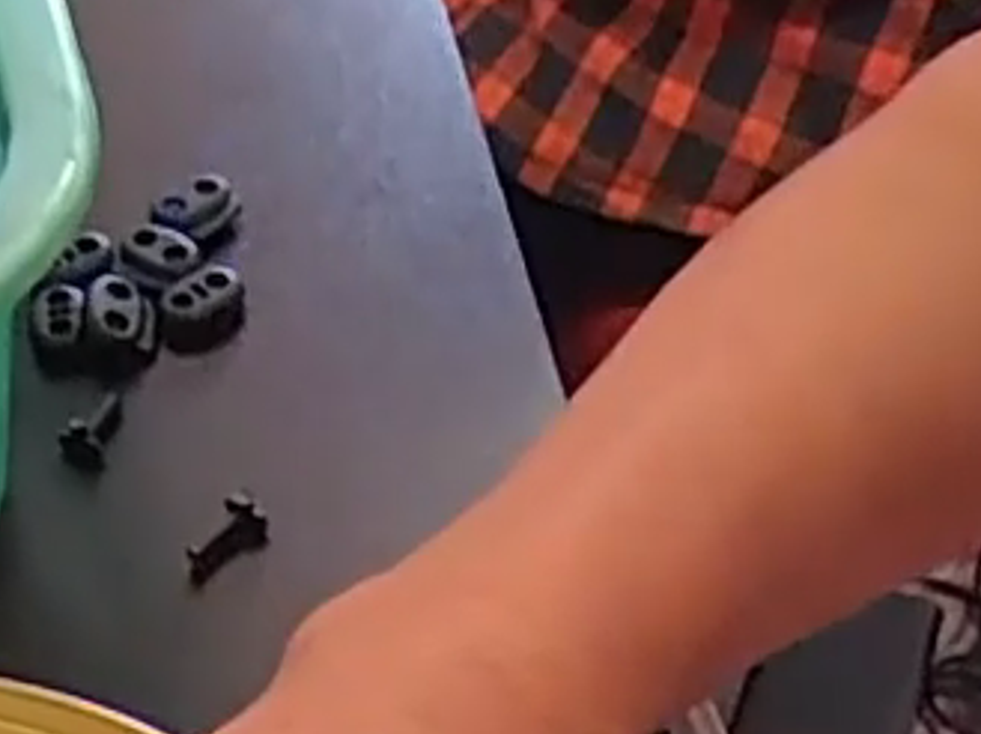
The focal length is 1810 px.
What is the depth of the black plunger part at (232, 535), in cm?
38.5
